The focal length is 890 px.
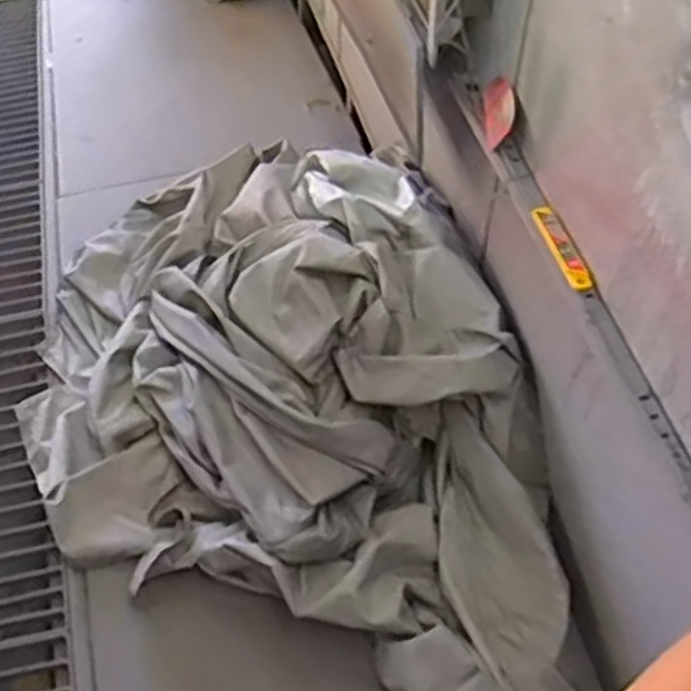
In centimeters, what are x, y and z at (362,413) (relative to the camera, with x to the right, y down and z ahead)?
(2.4, 11.2, 151.5)

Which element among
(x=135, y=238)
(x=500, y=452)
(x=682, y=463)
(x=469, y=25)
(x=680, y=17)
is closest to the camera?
(x=680, y=17)

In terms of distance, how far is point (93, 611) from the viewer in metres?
1.50

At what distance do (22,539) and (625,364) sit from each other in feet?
3.46

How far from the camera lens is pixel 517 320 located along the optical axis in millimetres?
1457

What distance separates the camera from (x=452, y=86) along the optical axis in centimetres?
141.8

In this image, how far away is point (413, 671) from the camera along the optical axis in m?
1.39

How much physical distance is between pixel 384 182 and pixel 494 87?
406 mm

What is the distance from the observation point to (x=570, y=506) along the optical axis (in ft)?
4.74

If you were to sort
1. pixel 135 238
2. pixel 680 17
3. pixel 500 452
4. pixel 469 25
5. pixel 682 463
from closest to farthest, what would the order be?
pixel 680 17 → pixel 682 463 → pixel 469 25 → pixel 500 452 → pixel 135 238

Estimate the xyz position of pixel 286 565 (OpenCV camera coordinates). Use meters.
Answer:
(-0.096, 0.341, 1.413)

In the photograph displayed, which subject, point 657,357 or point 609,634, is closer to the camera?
point 657,357

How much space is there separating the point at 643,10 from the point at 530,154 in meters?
0.36

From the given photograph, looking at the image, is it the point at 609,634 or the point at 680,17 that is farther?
the point at 609,634

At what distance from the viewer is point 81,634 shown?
58.15 inches

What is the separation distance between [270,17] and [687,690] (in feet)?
8.21

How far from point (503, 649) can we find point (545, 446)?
1.054 ft

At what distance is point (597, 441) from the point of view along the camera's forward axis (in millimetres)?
1305

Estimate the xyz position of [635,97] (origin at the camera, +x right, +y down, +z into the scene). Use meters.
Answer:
(0.306, -0.267, 0.975)

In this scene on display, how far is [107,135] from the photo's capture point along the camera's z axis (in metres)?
2.29

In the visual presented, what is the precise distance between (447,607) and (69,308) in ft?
3.12

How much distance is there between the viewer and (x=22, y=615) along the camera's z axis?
151.0 centimetres
